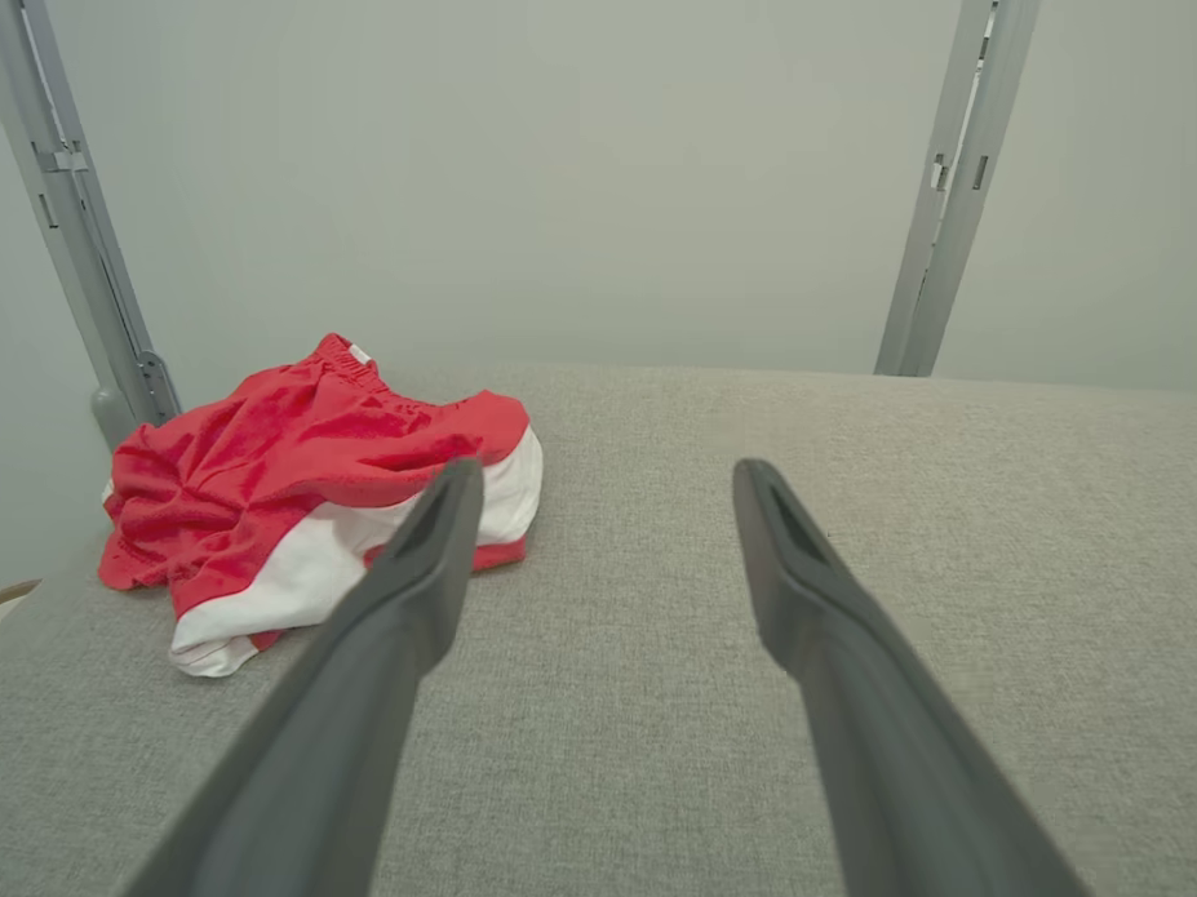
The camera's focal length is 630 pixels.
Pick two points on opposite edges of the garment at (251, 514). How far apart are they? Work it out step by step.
True size ≈ 22.3 cm
Opposite edges: (100, 574), (523, 408)
Apparent size = sqrt((523 - 100)^2 + (574 - 408)^2) = 454 px
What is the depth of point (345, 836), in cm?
6.1
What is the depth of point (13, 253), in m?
0.597
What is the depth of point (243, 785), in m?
0.056
